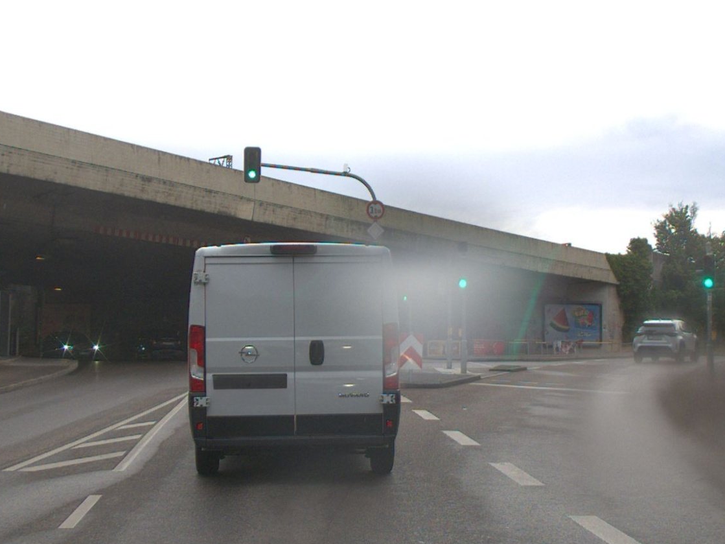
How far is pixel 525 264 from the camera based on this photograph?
58.6 meters

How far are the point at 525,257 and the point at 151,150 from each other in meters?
27.7

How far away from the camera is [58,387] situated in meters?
23.9

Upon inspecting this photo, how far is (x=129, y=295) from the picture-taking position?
6893 cm

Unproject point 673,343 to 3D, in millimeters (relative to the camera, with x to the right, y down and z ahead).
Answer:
(11195, 2480, 37794)

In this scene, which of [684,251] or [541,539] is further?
[684,251]

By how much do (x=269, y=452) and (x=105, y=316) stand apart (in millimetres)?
60566

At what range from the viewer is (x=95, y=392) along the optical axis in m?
21.9

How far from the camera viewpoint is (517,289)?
208 ft

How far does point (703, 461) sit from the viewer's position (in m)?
11.6

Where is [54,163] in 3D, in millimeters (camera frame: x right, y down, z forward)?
(-9741, -3253, 33040)

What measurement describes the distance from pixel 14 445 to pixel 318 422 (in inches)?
204

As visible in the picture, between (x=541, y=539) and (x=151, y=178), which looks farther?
(x=151, y=178)

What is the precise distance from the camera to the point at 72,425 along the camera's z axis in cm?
1524

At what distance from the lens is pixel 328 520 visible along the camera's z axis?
7.93 m

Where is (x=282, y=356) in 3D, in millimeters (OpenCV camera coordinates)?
(-738, 745, 9606)

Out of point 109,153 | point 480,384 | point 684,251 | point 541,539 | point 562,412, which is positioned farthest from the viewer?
point 684,251

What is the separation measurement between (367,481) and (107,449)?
396 centimetres

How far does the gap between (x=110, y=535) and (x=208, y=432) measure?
2.15 m

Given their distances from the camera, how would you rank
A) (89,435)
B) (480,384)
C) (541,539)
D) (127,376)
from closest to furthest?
(541,539) → (89,435) → (480,384) → (127,376)

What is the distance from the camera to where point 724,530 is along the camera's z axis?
25.7 feet

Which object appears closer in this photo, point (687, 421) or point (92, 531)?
point (92, 531)

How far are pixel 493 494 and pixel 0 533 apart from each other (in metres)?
4.22
